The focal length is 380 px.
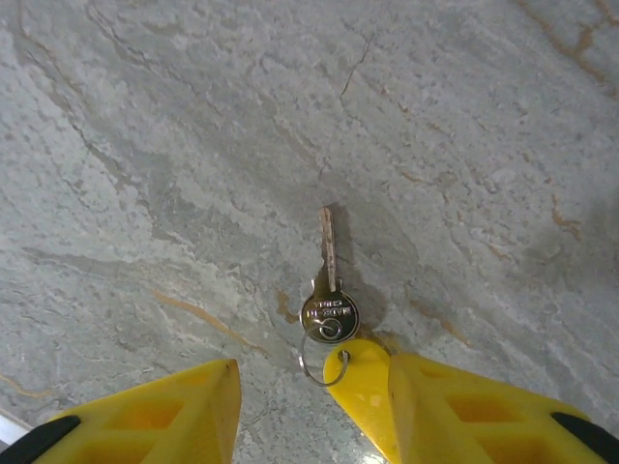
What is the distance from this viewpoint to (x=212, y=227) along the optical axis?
11.9cm

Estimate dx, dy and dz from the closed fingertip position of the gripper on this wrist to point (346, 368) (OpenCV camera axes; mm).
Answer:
(10, 7, 23)

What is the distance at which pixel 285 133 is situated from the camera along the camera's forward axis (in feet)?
0.380

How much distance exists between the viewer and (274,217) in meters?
0.118

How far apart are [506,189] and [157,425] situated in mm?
110

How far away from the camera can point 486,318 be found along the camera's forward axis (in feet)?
0.380

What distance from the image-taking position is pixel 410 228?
0.379 ft

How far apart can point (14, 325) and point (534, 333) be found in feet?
0.552

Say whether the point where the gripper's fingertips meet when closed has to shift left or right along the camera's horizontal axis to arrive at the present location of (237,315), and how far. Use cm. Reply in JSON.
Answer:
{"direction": "left", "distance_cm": 2.4}

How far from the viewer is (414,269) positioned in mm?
116

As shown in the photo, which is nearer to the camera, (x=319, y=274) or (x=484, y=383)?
(x=484, y=383)

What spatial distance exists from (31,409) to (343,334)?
0.109 metres

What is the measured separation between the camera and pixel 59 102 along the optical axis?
4.71 inches

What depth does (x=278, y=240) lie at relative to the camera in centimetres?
11.8

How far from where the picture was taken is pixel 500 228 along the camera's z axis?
11.4cm

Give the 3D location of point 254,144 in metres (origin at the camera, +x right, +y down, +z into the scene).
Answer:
(-0.017, -0.027, 0.117)

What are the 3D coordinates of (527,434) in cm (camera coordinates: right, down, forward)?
(3.4, 3.2, 5.9)

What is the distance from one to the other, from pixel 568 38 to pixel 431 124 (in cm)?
4.6

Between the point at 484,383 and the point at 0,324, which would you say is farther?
the point at 0,324

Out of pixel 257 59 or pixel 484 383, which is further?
pixel 257 59

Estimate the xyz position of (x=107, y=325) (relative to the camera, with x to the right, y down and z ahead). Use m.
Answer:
(-0.067, 0.031, 0.123)

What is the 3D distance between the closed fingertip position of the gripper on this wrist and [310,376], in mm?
29

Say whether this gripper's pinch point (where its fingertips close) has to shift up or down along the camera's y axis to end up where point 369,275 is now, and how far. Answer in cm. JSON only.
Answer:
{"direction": "up", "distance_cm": 2.2}

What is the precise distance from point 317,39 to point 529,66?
2.49 inches

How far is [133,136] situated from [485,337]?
4.99 inches
